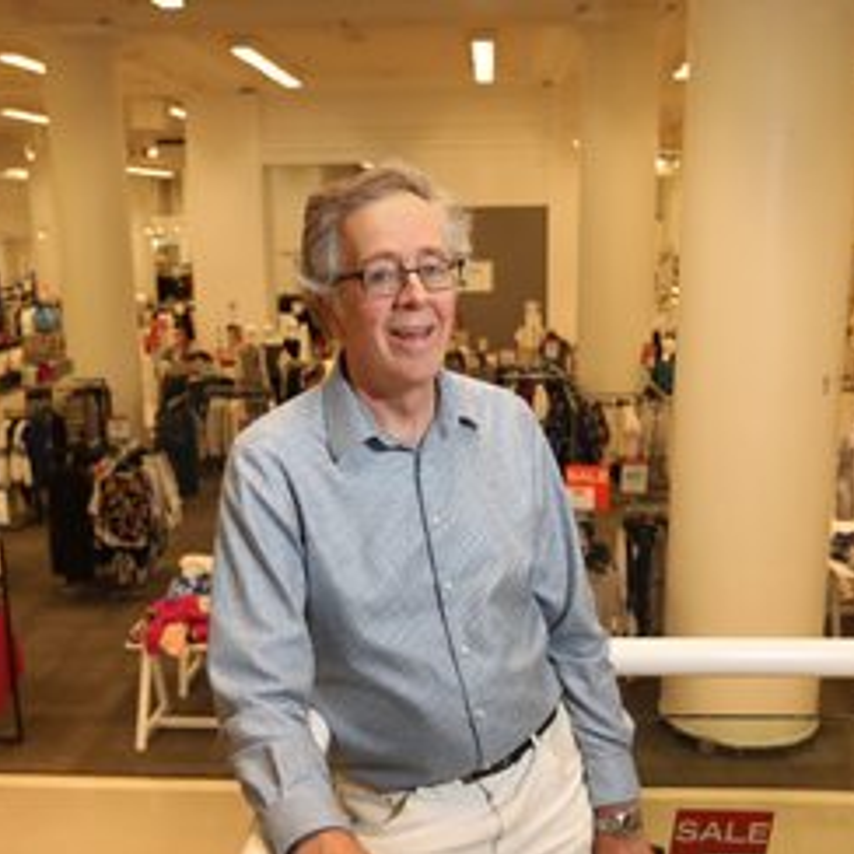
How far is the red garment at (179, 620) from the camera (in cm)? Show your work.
Edge pixels: (143, 623), (209, 623)
True size ≈ 31.8 cm
Apparent size = 209 - 143 = 66 px
Focal length ≈ 1210 px
Distance = focal length · true size / apparent size = 1210 · 31.8 / 66 = 583.0 cm
